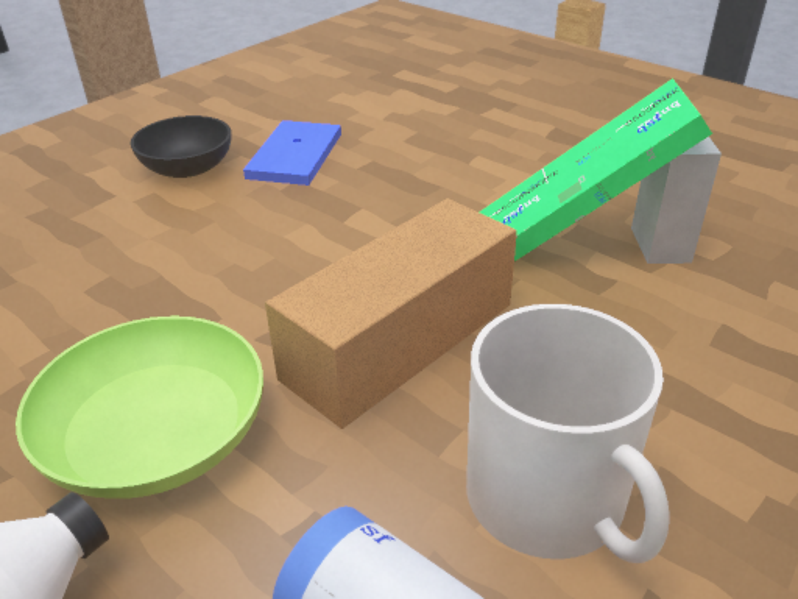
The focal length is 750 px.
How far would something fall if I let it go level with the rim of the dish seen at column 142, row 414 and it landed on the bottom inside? 26 millimeters
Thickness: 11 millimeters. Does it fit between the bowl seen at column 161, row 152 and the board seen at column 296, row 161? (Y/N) Y
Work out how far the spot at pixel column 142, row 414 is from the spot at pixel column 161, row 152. 351 millimeters
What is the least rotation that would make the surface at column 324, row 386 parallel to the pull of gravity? 0°
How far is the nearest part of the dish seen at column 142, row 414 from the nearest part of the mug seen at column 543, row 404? 121 millimeters
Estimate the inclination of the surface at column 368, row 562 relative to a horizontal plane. 3°
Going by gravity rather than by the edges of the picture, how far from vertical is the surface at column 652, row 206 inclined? 1°
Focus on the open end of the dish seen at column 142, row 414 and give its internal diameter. 133 millimeters
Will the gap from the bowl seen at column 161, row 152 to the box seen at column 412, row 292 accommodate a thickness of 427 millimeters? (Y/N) N
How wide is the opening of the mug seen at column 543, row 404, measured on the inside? 82 millimeters
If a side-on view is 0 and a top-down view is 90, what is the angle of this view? 38°
